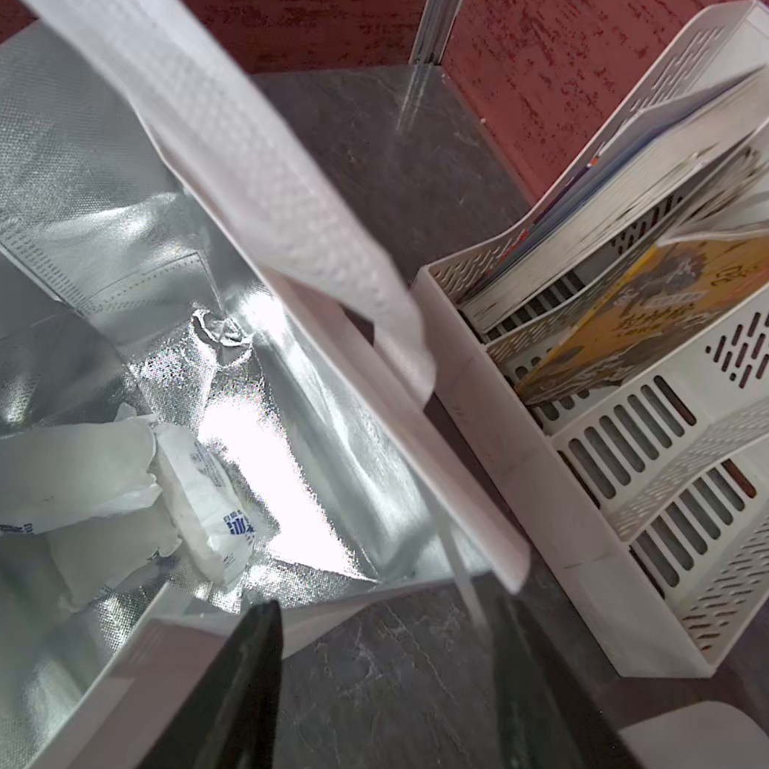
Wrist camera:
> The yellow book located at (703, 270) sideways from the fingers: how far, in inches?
It comes to 8.1 inches right.
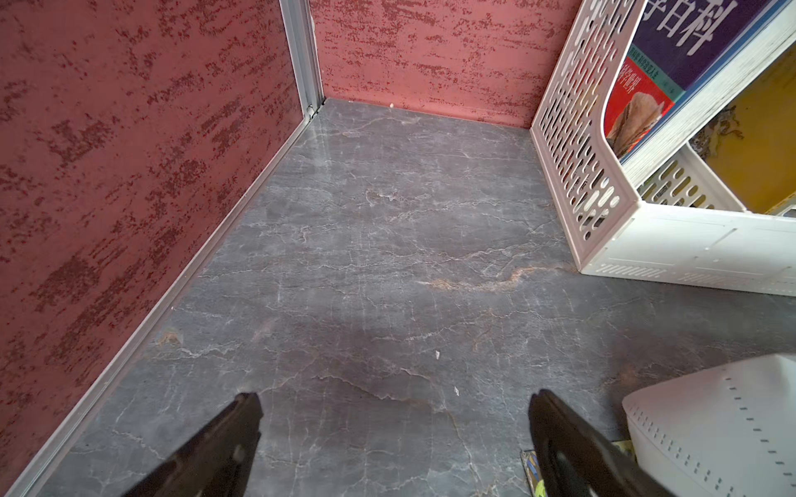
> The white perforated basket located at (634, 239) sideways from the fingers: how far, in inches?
It comes to 8.2 inches right.
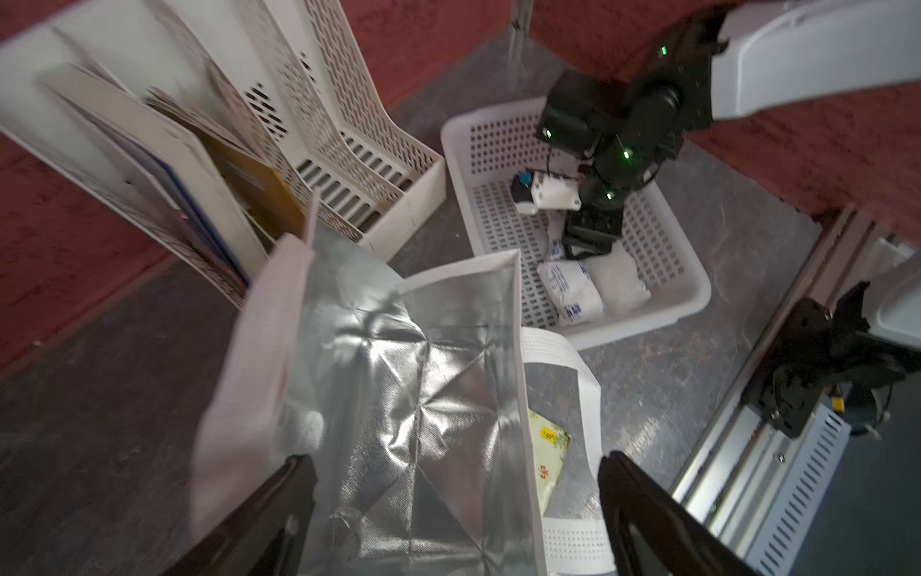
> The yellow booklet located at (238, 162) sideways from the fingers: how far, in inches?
It comes to 8.3 inches left.
